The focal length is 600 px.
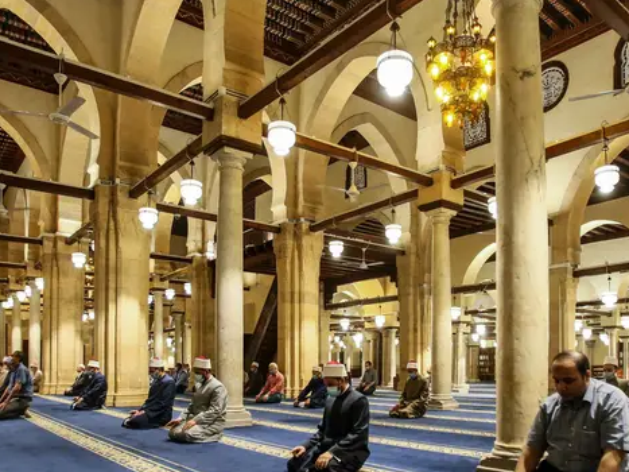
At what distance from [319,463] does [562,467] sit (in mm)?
1814

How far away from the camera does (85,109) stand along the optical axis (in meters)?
12.1

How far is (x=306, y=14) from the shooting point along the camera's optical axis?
11735 millimetres

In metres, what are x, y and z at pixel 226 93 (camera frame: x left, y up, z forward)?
(1.09, 1.79, 7.72)

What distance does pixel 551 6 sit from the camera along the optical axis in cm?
1218

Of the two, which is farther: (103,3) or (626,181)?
(626,181)

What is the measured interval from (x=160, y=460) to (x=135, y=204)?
6661 millimetres

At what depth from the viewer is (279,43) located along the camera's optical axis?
12905mm

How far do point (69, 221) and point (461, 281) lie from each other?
11874 millimetres

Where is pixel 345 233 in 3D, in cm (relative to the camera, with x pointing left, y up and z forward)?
(-90, 5, 1716)

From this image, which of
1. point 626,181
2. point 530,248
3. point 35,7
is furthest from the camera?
point 626,181

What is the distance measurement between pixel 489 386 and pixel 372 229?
26.7ft

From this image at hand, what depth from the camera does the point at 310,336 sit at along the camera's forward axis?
12497 millimetres

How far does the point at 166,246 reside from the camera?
17.5 metres

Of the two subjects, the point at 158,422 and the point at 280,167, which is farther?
the point at 280,167

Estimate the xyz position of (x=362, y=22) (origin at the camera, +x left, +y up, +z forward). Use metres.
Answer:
(-0.49, 2.14, 6.10)

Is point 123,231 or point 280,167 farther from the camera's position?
point 280,167

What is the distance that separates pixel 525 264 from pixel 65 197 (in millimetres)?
12825

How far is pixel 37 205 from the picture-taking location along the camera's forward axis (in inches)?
697

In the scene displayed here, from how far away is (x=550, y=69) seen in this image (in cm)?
1369

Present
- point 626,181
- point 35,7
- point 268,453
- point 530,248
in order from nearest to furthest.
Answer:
point 530,248 < point 268,453 < point 35,7 < point 626,181

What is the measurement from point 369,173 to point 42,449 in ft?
47.4

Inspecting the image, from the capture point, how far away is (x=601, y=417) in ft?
9.50
